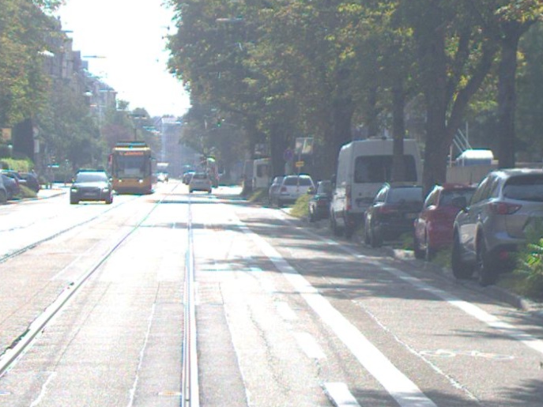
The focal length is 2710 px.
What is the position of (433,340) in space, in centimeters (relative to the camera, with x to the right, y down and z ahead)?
(154, 129, 2581)

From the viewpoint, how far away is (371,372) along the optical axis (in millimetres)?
21043

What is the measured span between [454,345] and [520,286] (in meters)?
10.9

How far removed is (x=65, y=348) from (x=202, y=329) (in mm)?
2882

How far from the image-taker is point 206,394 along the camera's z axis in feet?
62.4

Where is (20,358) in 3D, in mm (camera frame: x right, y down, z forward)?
(-2044, 1257, 22068)

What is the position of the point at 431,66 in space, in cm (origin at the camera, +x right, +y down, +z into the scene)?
(372, -317, 6341)

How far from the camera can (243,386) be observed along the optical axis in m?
19.2

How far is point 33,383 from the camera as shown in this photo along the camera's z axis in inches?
774

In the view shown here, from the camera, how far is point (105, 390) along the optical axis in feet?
62.2

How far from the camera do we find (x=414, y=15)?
173 feet

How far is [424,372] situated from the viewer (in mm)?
21313

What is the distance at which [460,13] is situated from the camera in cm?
5258

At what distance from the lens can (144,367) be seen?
69.0 ft
